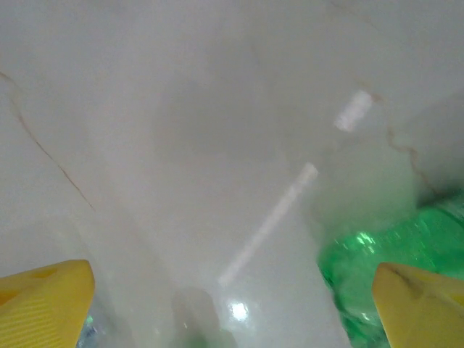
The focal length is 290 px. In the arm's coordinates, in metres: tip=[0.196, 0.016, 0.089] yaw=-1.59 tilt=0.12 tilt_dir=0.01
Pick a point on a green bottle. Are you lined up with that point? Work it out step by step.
Green bottle: at (428, 242)
Going straight down, the gripper lands at: (234, 186)
Gap right in the image ≈ 0.117 m
Gap up in the image ≈ -0.032 m
Image right, in the arm's axes = (cos(yaw), sin(yaw)) = (cos(-1.59), sin(-1.59)) = (-0.019, -1.000)
Image up, in the arm's axes = (-sin(yaw), cos(yaw)) = (1.000, -0.019)
Move = gap right · image right + gap up · image up = 0.117 · (-0.019, -1.000) + (-0.032) · (1.000, -0.019) = (-0.034, -0.116) m
Goal = tip + move = (0.196, 0.016) + (-0.034, -0.116) = (0.162, -0.100) m
Distance to move = √((-0.034)² + (-0.116)²) = 0.121 m
Lined up (within 0.02 m)? 0.121 ≥ 0.02, so no
